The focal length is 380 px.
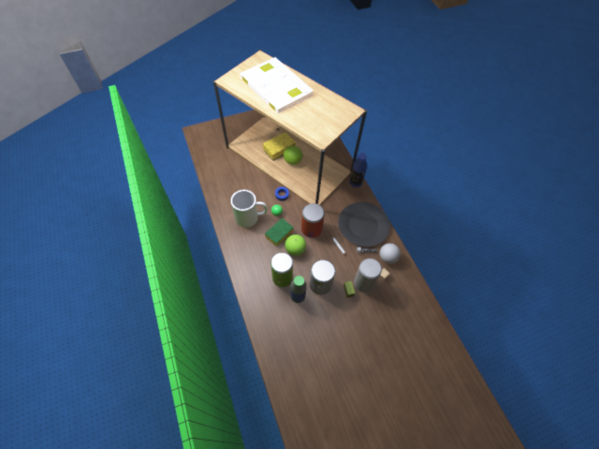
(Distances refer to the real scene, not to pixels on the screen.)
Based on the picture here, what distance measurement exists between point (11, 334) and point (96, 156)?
1176 mm

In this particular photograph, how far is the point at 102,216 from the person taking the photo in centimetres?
228.9

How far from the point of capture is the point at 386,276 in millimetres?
1216

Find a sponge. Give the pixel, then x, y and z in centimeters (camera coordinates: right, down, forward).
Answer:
(279,232), at (-6.8, 2.7, 128.7)

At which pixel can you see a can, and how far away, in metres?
[282,269], 1.115 metres

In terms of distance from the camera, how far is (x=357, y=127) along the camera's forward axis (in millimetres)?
2718

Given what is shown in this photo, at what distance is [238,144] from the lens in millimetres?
1504

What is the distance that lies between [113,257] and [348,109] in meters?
1.64

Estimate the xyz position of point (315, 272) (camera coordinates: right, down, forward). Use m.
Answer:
(0.048, 0.143, 1.126)

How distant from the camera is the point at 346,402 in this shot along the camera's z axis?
1049 millimetres

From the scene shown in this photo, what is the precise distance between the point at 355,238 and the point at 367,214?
11.2 cm

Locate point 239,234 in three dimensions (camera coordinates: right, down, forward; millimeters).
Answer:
(-208, 34, 1312)

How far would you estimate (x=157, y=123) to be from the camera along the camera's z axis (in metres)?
2.69

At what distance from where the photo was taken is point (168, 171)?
2.48m

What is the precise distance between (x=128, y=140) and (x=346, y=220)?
768mm

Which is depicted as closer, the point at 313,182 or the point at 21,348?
the point at 313,182

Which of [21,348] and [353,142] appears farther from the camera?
[353,142]

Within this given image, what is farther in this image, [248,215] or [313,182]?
[313,182]

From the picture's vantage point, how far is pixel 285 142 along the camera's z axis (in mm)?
1463
